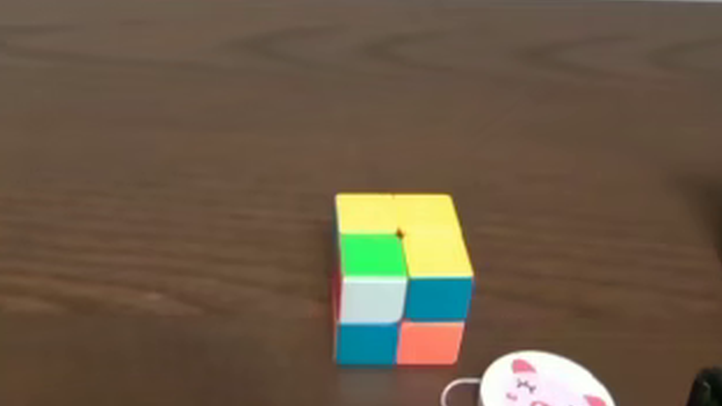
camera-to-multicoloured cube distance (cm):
27.9
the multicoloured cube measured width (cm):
5.1
